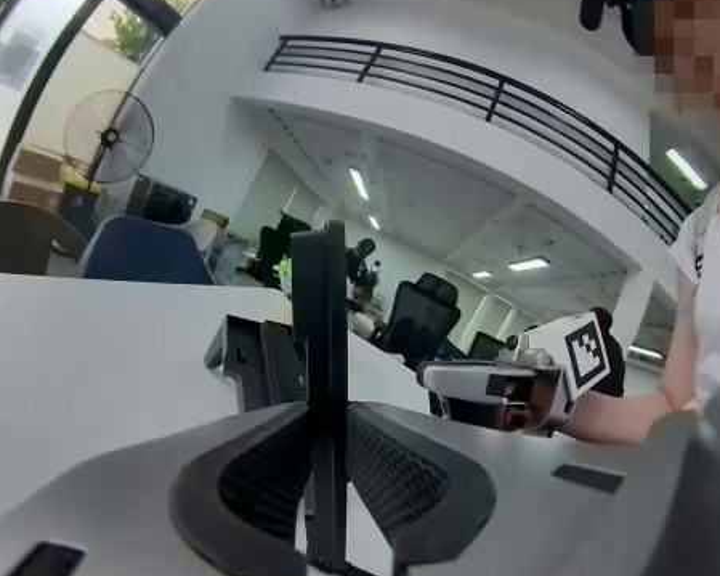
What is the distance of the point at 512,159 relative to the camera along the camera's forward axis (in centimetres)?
197.9

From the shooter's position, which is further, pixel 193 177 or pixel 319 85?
pixel 193 177

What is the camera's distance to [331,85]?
7.391 feet

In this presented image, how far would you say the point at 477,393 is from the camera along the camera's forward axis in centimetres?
20.1

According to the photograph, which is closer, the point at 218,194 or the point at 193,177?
the point at 193,177

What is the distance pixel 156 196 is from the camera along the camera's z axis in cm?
181.0

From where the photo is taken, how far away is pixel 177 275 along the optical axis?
55.6 cm

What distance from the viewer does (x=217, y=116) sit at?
2.53m

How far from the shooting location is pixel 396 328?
1.73 m

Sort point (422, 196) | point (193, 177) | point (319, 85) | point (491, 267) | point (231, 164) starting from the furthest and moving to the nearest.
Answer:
point (491, 267) > point (422, 196) > point (231, 164) > point (193, 177) > point (319, 85)

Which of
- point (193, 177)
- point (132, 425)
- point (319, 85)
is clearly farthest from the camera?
point (193, 177)

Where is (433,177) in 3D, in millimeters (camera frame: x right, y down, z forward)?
(1068, -1554, 3231)

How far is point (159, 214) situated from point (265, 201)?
2613 mm

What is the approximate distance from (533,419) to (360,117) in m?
2.78

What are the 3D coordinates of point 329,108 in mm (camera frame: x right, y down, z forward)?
(-284, -1968, 2269)

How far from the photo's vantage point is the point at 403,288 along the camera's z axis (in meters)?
1.76

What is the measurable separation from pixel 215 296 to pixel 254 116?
12.874 ft

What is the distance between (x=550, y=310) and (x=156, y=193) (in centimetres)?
653.8

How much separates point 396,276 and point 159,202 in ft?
14.70

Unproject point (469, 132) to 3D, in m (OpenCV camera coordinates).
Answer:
(1.086, -1.483, 2.039)

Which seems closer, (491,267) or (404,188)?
(404,188)

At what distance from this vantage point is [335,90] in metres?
2.25

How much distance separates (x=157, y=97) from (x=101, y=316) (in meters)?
3.23
